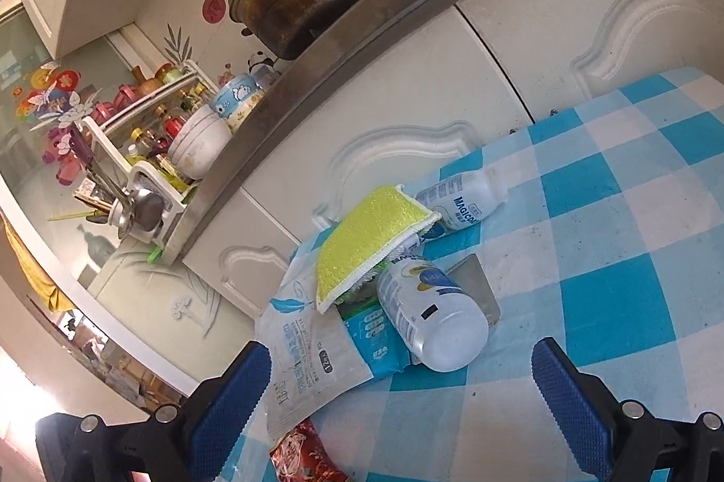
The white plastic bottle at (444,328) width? 1.4 inches
